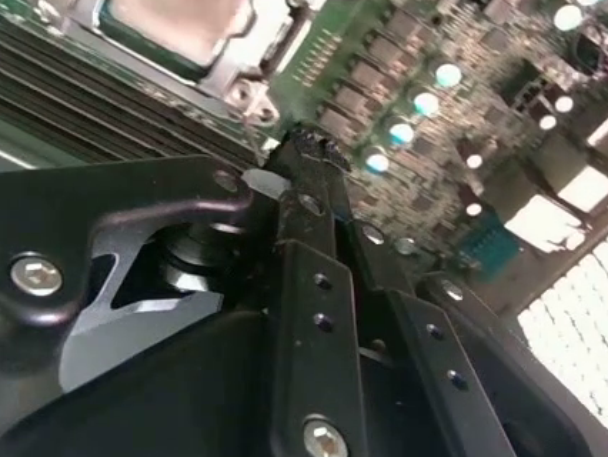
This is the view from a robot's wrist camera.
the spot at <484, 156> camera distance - 221 mm
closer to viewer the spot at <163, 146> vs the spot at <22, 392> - The spot at <22, 392>
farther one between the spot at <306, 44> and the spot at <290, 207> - The spot at <306, 44>
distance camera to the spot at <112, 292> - 94 mm
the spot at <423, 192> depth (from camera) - 232 mm
